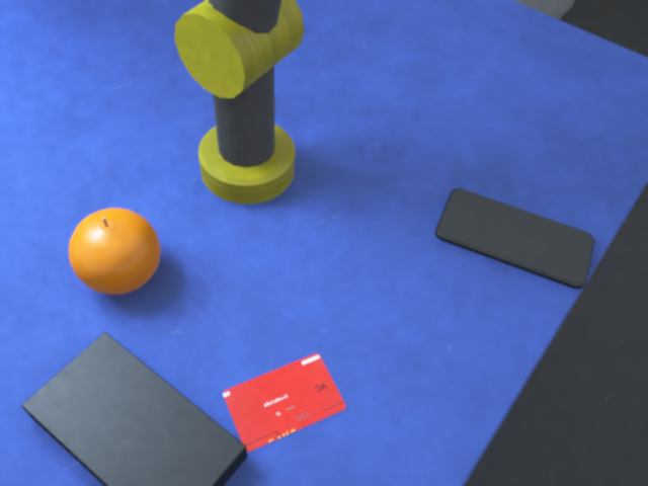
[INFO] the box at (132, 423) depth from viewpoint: 44.7 cm
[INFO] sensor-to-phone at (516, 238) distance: 59.8 cm
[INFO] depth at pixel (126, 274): 50.1 cm
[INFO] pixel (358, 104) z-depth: 71.7 cm
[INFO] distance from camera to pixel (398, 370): 51.4 cm
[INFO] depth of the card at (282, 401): 49.0 cm
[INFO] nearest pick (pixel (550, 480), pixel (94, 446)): pixel (94, 446)
